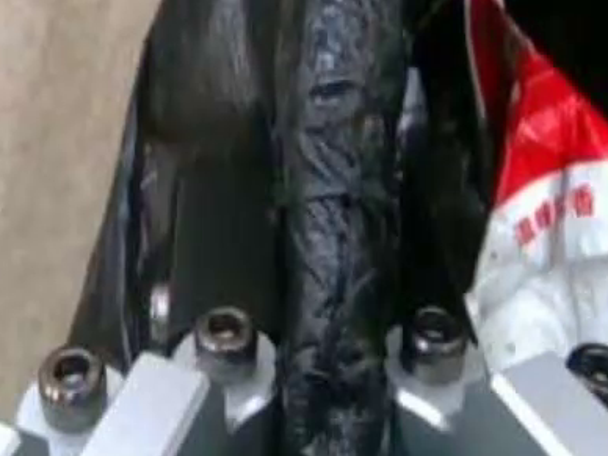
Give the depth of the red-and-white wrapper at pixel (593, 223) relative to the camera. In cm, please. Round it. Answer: 24 cm
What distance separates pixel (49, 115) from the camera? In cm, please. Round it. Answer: 49 cm
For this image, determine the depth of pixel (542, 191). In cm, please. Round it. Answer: 25 cm
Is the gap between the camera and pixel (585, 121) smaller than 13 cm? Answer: nope
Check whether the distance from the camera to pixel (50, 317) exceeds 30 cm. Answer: yep
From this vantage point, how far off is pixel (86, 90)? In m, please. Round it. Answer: 0.49 m
